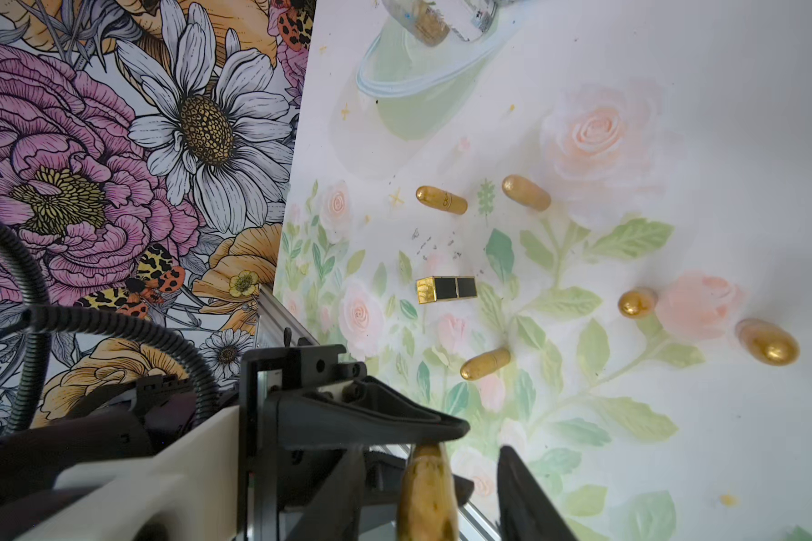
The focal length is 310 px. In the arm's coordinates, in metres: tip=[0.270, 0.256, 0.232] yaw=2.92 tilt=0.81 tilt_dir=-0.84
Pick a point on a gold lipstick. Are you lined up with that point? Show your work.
Gold lipstick: at (428, 492)
Where the gripper would land if lowered vertically: (600, 341)
Gap right in the picture: about -0.003 m
Gap up in the picture: about -0.012 m
Picture right, in the arm's axes = (cos(yaw), sin(yaw)) = (cos(2.92), sin(2.92)) = (-0.976, 0.220)
Picture up, in the arm's axes = (-sin(yaw), cos(yaw)) = (-0.220, -0.976)
Move = gap right * picture right + gap up * picture up = -0.003 * (-0.976, 0.220) + (-0.012) * (-0.220, -0.976) = (0.006, 0.011) m
Goal = tip + move = (0.270, 0.256) + (0.006, 0.011) = (0.276, 0.267) m
Length of the move = sqrt(0.006^2 + 0.011^2) = 0.013 m
Lined up (within 0.02 m)? 0.013 < 0.02, so yes
